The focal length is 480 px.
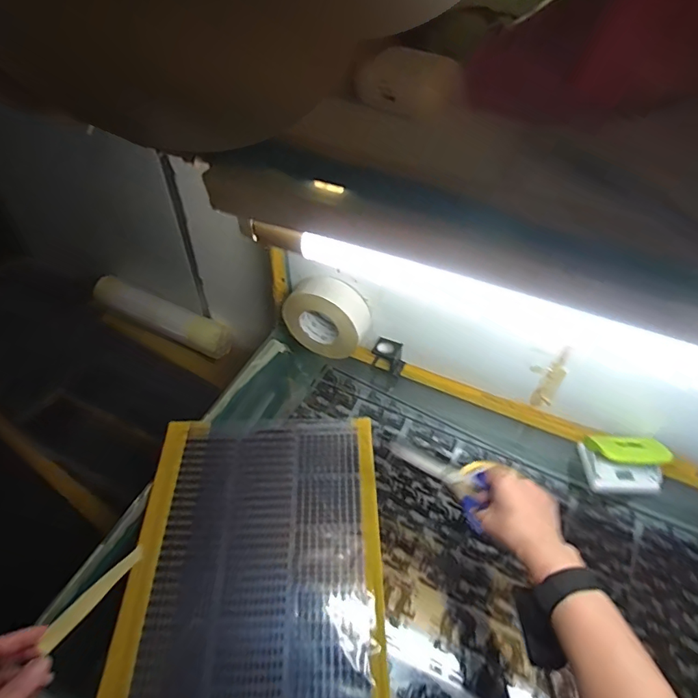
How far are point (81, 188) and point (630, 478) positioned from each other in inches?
51.94

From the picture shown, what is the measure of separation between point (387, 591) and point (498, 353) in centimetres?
44.9

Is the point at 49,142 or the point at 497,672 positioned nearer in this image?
the point at 497,672

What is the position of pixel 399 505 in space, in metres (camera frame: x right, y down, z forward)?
(0.073, 0.227, 0.697)

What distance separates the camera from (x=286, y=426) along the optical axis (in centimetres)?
78.8

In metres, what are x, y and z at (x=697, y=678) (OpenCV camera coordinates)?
(0.406, 0.384, 0.558)

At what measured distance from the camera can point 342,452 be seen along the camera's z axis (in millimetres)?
753

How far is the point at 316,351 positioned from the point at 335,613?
0.41 metres

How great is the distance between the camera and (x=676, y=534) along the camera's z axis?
0.69 meters

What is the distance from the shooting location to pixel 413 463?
0.75 meters

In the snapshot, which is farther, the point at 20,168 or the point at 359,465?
the point at 20,168

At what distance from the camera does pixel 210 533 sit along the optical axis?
66.5 cm

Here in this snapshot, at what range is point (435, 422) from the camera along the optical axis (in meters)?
0.80

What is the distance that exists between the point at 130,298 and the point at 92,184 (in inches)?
11.54

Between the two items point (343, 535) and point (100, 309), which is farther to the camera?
point (100, 309)

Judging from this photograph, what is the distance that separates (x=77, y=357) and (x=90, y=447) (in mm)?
236

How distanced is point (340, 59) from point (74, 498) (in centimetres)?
121.2

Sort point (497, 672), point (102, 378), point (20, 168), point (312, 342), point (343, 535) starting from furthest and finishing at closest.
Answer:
1. point (102, 378)
2. point (20, 168)
3. point (312, 342)
4. point (343, 535)
5. point (497, 672)

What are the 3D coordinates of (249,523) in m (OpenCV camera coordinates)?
(-0.140, 0.246, 0.674)

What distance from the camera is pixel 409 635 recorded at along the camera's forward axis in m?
0.59

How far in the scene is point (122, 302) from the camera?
1276mm

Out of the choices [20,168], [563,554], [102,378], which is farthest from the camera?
[102,378]

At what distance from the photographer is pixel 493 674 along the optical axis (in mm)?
556
